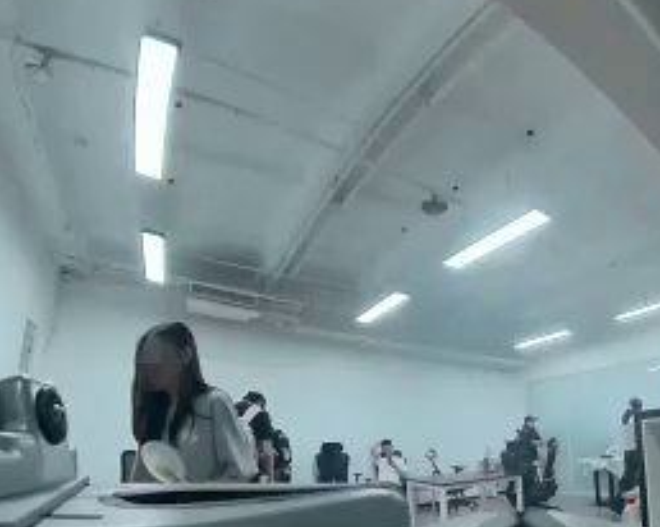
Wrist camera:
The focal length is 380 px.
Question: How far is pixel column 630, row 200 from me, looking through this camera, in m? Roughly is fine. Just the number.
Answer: 3.11

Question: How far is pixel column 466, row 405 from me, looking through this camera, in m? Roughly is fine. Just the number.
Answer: 5.52

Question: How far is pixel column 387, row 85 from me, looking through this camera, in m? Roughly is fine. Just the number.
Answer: 2.52

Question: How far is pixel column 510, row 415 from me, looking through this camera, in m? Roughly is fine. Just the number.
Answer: 5.19

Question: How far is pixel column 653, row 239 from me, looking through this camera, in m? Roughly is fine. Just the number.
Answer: 3.49

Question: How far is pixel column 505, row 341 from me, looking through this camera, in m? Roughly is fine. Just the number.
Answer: 5.61

